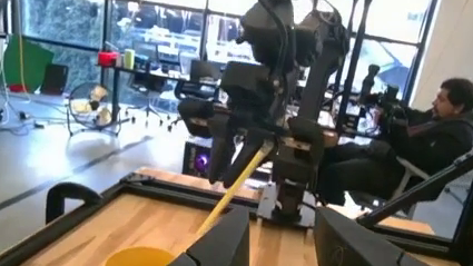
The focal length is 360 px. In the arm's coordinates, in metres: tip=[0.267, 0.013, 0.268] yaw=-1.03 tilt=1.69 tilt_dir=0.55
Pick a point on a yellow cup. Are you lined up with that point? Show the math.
Yellow cup: at (136, 263)
Going straight down, the gripper lands: below the picture
Gap right in the picture ≈ -0.120 m
Gap up in the picture ≈ 0.268 m
Picture right, in the arm's axes = (cos(yaw), sin(yaw)) = (cos(-1.03), sin(-1.03)) = (0.515, -0.857)
Picture up, in the arm's axes = (-sin(yaw), cos(yaw)) = (0.857, 0.515)
Move = gap right * picture right + gap up * picture up = -0.120 * (0.515, -0.857) + 0.268 * (0.857, 0.515) = (0.168, 0.241) m
Target = tip + move = (0.267, 0.013) + (0.168, 0.241) = (0.435, 0.254) m
Distance to move = sqrt(0.168^2 + 0.241^2) = 0.294 m
Lined up (within 0.02 m)? 0.294 >= 0.02, so no
